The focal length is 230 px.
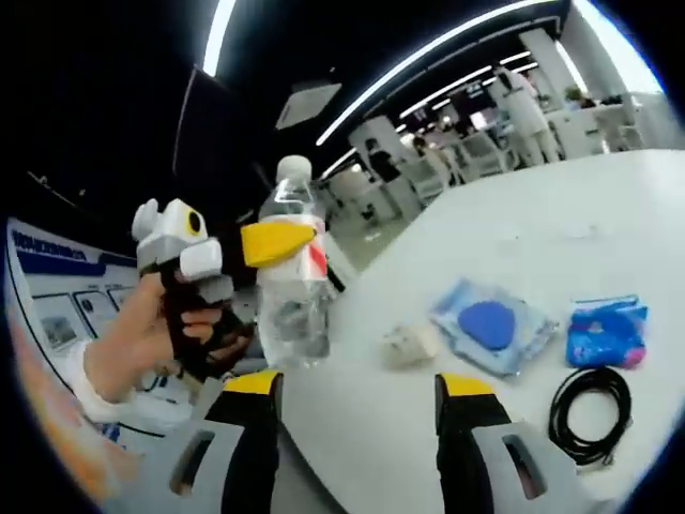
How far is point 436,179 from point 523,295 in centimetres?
267.2

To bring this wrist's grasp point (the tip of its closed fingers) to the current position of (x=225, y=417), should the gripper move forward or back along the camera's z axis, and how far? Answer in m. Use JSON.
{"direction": "back", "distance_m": 0.067}

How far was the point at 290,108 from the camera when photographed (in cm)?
241.8

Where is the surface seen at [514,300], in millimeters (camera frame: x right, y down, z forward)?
(253, 52, 291)

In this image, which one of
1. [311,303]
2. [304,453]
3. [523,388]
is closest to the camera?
[311,303]

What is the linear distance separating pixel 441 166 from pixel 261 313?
2.954 m

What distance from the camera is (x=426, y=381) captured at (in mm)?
291

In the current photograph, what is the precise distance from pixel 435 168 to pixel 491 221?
2.288 metres

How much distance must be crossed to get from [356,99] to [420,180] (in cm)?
241.6

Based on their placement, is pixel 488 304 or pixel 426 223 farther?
pixel 426 223

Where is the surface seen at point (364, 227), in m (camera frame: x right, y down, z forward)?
(0.220, -0.869, 4.853)

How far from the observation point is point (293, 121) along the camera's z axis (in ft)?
9.237

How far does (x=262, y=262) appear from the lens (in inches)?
5.48

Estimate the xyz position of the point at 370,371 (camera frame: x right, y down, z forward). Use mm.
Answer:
(30, 186, 378)

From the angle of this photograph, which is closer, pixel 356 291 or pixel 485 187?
pixel 356 291

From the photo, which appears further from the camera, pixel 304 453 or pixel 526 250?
pixel 526 250

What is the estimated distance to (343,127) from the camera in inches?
182.92

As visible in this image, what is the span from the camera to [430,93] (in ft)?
12.504

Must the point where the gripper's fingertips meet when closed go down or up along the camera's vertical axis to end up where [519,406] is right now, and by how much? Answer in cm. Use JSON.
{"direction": "down", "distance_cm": 10.3}

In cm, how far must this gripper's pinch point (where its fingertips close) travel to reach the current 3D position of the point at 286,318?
6.6

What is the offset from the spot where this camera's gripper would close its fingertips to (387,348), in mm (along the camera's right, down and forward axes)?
(41, 71, 208)

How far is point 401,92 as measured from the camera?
4.021 m

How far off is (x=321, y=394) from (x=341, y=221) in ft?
16.218

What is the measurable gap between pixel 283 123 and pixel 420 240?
305.3cm

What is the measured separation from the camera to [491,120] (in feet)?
7.281

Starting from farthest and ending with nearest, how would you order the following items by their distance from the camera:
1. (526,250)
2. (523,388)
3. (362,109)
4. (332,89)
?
(362,109)
(332,89)
(526,250)
(523,388)

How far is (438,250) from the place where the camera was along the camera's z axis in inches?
24.28
